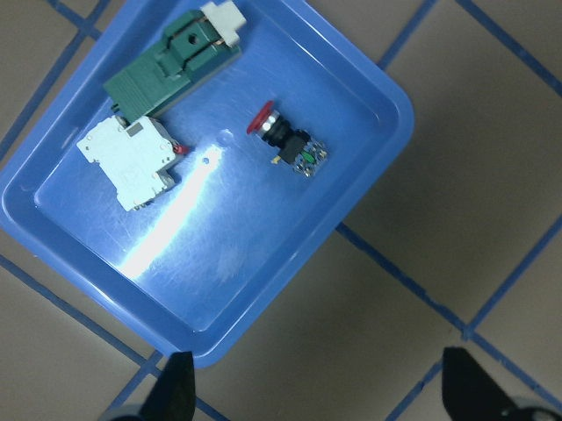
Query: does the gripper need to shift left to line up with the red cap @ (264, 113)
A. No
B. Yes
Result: B. Yes
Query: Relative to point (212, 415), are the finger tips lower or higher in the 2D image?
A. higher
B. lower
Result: A. higher
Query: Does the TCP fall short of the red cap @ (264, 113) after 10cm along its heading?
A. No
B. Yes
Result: B. Yes
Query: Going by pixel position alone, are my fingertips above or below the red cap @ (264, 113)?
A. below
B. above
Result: A. below
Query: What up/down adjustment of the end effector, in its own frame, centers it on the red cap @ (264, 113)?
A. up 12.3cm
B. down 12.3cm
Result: A. up 12.3cm
